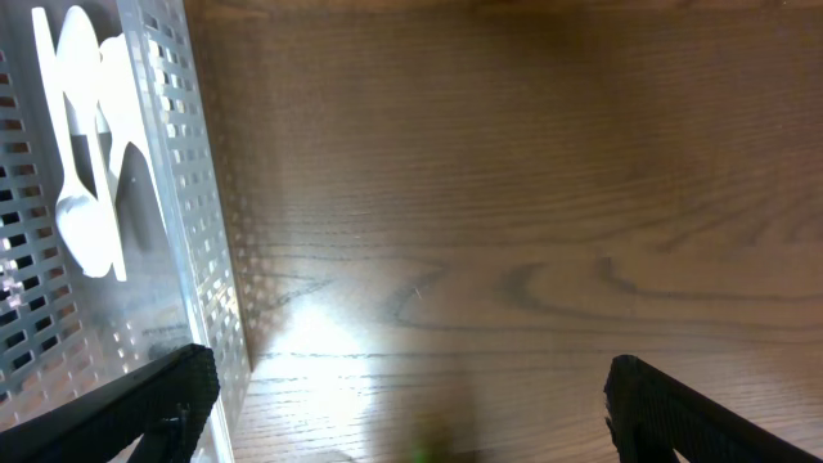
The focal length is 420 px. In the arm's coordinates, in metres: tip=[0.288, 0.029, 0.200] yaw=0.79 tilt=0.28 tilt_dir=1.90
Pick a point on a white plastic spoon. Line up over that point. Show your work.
White plastic spoon: pixel (81, 214)
Where the gripper would land: (371, 226)
Gap right in the picture ~ -0.187 m
Gap up in the picture ~ 0.013 m
Picture right, in the arm's axes = (cos(yaw), sin(yaw)) = (cos(0.79), sin(0.79)) = (0.704, 0.710)
Picture up, in the arm's axes = (-sin(yaw), cos(yaw)) = (-0.710, 0.704)
Move = gap right * picture right + gap up * picture up = -0.187 * (0.704, 0.710) + 0.013 * (-0.710, 0.704) = (-0.141, -0.124) m
New position = tip + move = (0.288, 0.029) + (-0.141, -0.124) = (0.147, -0.095) m
Length of the move = sqrt((-0.141)**2 + (-0.124)**2) = 0.188 m
Lined up before moving (within 0.02 m)? 0.188 >= 0.02, so no
